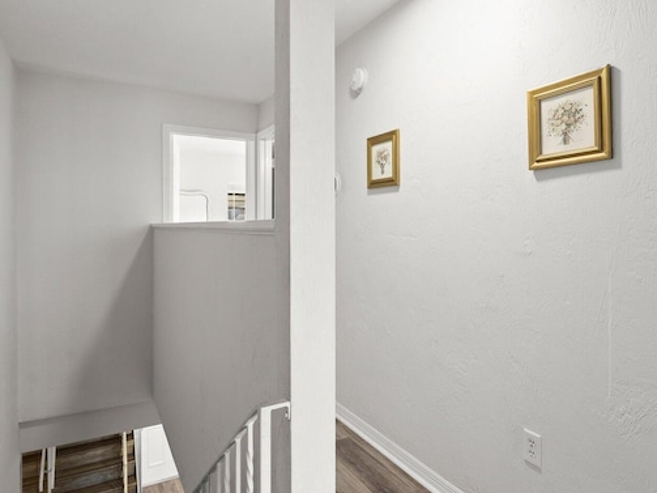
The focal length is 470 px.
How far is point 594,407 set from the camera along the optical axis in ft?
4.84

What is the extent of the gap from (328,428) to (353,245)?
187 cm

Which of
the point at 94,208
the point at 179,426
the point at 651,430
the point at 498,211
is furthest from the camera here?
the point at 94,208

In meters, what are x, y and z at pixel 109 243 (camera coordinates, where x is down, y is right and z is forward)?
(-0.02, -1.75, 3.82)

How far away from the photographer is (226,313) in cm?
166

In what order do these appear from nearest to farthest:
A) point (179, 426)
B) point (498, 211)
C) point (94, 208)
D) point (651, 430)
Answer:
point (651, 430), point (498, 211), point (179, 426), point (94, 208)

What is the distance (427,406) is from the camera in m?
2.22

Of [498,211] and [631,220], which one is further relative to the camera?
[498,211]

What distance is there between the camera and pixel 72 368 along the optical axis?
3734mm

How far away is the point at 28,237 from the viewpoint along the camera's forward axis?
358 centimetres

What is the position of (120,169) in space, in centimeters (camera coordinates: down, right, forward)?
(-62, -167, 386)

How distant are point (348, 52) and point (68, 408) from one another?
3.35 m

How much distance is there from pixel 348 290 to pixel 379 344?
0.43m

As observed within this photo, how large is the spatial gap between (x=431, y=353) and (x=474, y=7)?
59.9 inches

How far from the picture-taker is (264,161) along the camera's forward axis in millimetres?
4427

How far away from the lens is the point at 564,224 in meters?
1.58

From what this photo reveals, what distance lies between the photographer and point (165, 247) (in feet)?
10.5

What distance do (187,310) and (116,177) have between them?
194 centimetres

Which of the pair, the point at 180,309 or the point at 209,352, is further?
the point at 180,309

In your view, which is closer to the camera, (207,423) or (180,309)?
(207,423)

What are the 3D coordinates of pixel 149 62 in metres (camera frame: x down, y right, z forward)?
(-1.30, -1.26, 3.37)

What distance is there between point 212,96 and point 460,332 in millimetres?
3167

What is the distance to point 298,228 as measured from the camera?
3.25 ft
